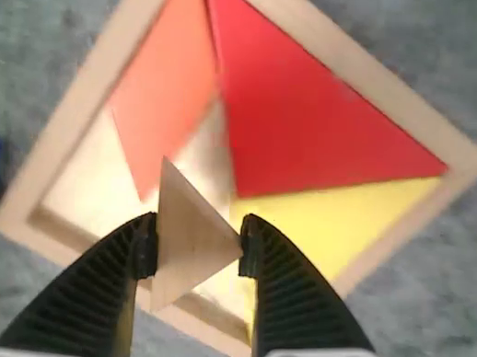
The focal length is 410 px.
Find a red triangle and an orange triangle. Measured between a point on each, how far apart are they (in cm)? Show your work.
Red triangle: pixel (292, 116), depth ≈ 13.3 cm
Orange triangle: pixel (162, 97), depth ≈ 13.5 cm
Offset in the image plane ≈ 4.2 cm
Depth offset = 13.5 - 13.3 = 0.2 cm
Straight-line distance = √(offset in the image plane² + depth offset²) = √(4.2² + 0.2²) = 4.2 cm
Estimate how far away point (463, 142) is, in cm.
13.4
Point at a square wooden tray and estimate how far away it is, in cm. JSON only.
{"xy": [103, 41], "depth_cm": 12.7}
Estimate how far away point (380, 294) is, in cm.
17.1
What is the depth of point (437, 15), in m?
0.13
